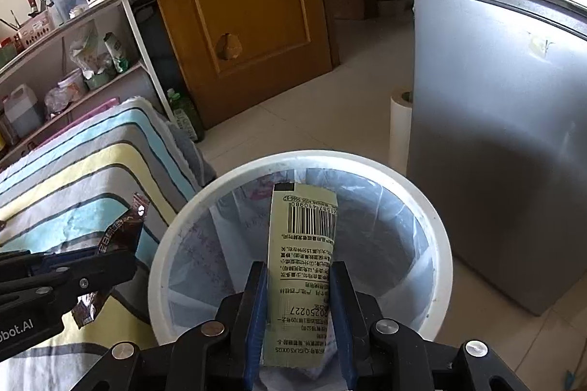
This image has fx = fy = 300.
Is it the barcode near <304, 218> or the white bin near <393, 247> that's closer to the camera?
The barcode
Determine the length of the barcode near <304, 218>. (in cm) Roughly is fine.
2cm
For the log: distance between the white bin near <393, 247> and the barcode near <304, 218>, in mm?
194mm
